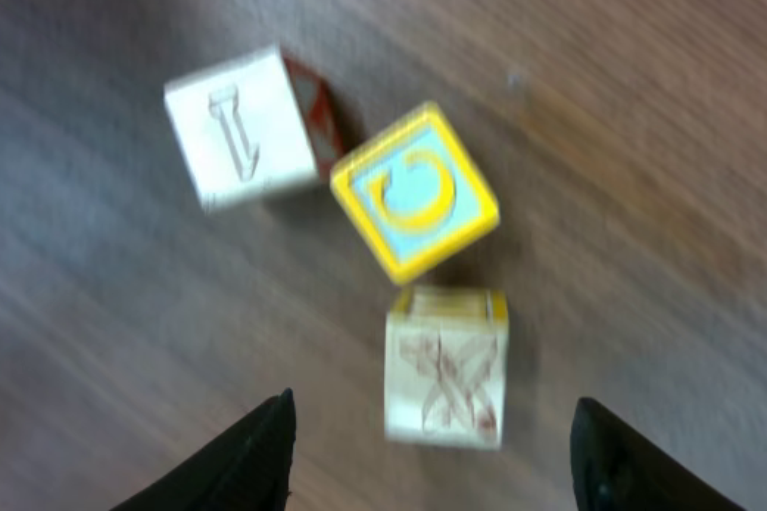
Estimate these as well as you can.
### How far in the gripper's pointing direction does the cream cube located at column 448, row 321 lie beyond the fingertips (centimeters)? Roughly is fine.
2

